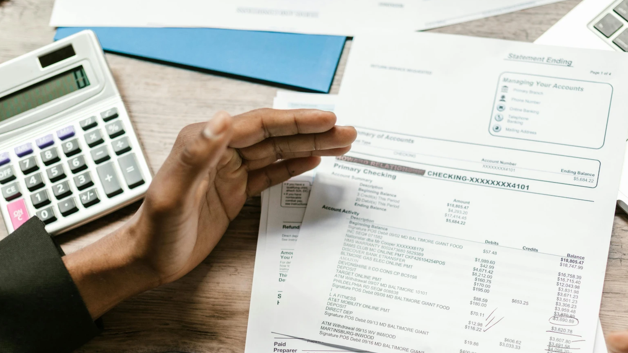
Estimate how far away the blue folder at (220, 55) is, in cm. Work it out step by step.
Endpoints: (101, 46), (338, 61)
Real size ~ 28.7 cm
Size in the image = sqrt((338 - 101)**2 + (61 - 46)**2) = 237 px
Focal length ~ 610 px
Distance = focal length * real size / size in the image = 610 * 28.7 / 237 = 73.9 cm
